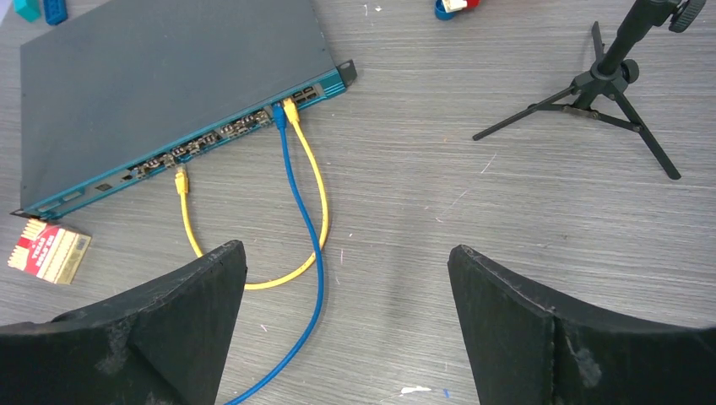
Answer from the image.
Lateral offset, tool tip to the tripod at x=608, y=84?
Right: 229 millimeters.
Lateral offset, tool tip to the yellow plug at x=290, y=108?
Left: 69 millimeters.
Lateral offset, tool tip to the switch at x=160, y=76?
Left: 247 millimeters.
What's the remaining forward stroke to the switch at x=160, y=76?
About 353 millimeters.
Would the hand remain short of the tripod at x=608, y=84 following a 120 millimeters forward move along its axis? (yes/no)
Yes.
